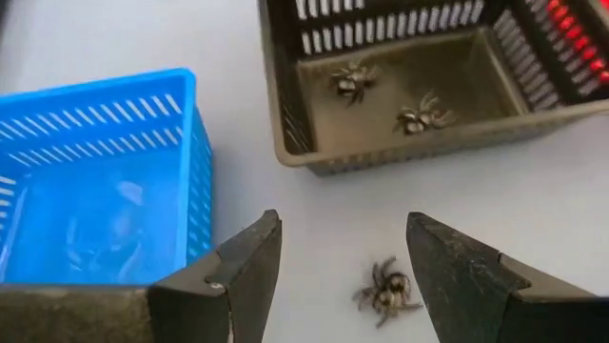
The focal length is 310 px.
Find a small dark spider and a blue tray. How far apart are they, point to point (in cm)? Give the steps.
Small dark spider: pixel (354, 79), depth ≈ 20.1 cm
Blue tray: pixel (107, 151), depth ≈ 19.3 cm
Difference in the image plane ≈ 16.4 cm
Depth difference = 20.1 - 19.3 = 0.8 cm
Distance = √(difference in the image plane² + depth difference²) = √(16.4² + 0.8²) = 16.4 cm
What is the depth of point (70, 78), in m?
0.23
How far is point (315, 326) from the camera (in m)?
0.15
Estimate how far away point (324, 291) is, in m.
0.16
